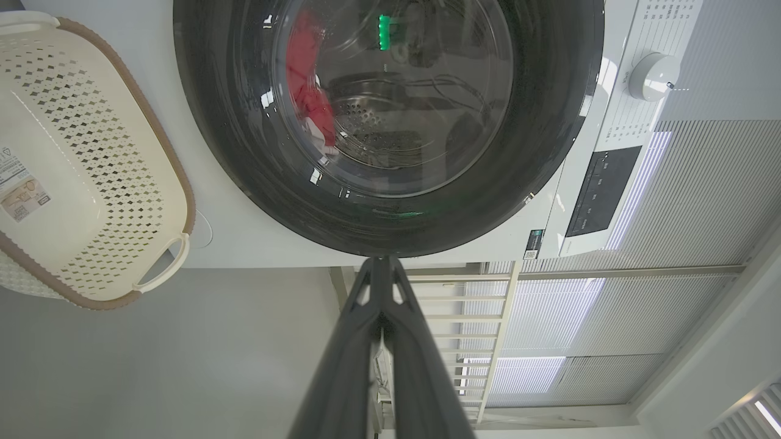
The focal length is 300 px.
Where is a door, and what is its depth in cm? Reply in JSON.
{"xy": [231, 152], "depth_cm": 36.3}
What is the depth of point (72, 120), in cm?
35.4
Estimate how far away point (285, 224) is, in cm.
41.7
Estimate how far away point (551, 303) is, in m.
1.605
